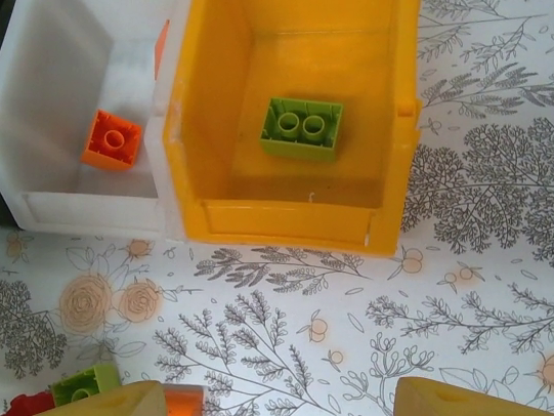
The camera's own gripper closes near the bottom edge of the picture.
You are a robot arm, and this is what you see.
> Can you confirm the jaws are lined up with the yellow bin at column 283, row 221 to within 2 cm? Yes or no?
yes
> The white bin at column 58, row 91 sideways from the fingers: how far? In centimetres, please.
left by 15.1
> vertical offset, wrist-cam image, gripper line to the white bin at column 58, row 91
In centimetres, please.
up by 5.2
> How much more must the gripper move forward for its fingers to be level with the yellow bin at column 283, row 221? In centimetres, please. Digits only.
13.2
> How far ahead along the tool axis is the white bin at column 58, row 91 from the TCP? In centimetres, please. Digits only.
22.9
